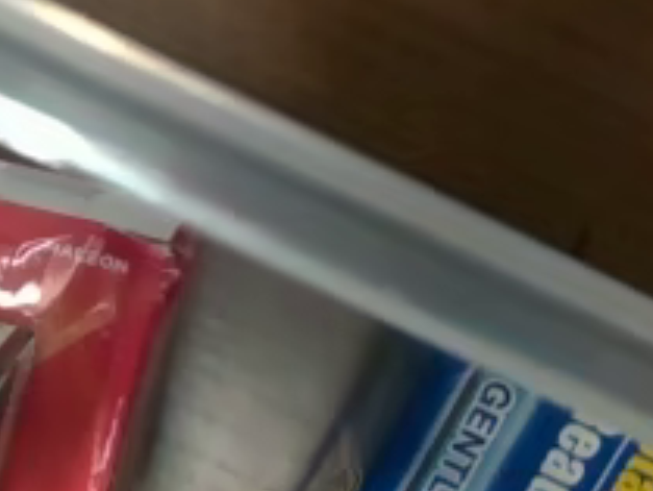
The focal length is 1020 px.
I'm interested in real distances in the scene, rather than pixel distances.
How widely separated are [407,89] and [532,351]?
0.135 feet

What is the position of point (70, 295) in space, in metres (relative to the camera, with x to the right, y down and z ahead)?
(-0.028, 0.005, 0.107)

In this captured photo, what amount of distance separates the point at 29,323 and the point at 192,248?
0.132 feet

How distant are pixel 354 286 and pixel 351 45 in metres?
0.034

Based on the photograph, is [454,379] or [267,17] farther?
[267,17]

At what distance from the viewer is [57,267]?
0.351 ft

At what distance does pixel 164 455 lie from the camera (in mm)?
149

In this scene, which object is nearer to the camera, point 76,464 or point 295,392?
point 76,464

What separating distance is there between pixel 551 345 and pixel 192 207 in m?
0.055

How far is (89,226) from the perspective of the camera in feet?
0.353

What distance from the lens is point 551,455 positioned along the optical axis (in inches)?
4.83

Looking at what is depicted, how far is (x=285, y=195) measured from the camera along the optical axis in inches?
5.69

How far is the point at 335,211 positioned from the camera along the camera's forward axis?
14.6 centimetres

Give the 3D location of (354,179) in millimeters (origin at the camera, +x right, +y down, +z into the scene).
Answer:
(4, -9, 145)

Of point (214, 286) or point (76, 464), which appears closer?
point (76, 464)

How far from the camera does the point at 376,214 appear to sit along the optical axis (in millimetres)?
146

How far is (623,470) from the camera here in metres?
0.123

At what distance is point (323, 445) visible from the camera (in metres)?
0.150

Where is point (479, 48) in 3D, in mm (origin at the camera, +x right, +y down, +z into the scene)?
(21, -28, 144)

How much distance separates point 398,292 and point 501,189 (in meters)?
0.021
